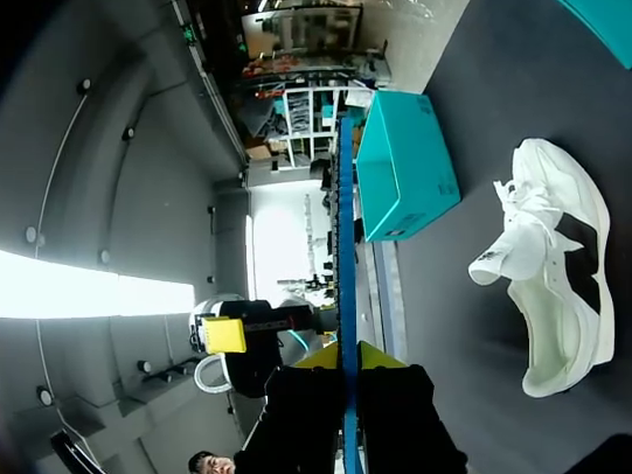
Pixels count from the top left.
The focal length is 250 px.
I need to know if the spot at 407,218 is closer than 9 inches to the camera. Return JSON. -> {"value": false}
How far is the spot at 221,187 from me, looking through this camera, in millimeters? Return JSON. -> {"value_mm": 5171}
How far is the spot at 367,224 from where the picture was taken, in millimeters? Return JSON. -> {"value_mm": 805}
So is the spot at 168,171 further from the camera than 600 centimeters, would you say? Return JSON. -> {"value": false}
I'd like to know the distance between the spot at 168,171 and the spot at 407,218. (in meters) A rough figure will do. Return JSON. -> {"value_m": 3.99}
